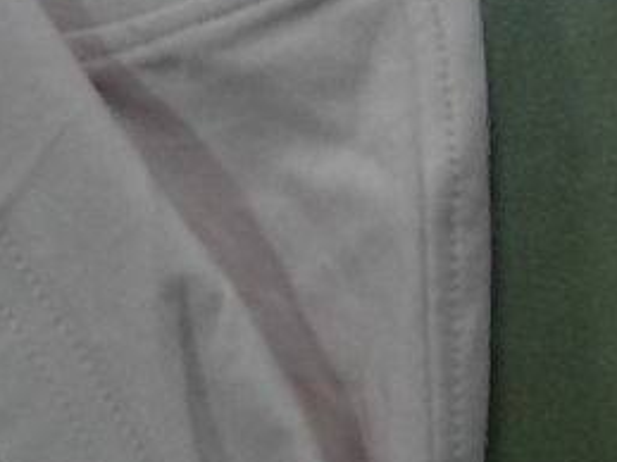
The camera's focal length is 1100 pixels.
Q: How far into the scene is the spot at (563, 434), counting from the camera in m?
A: 0.165
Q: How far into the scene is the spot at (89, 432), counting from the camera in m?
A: 0.165
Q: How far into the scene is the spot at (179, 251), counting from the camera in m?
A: 0.165
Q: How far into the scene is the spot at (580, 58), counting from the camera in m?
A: 0.164
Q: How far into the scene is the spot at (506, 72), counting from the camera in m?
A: 0.165
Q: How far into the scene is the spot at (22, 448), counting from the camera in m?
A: 0.168
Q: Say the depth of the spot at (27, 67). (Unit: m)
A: 0.167
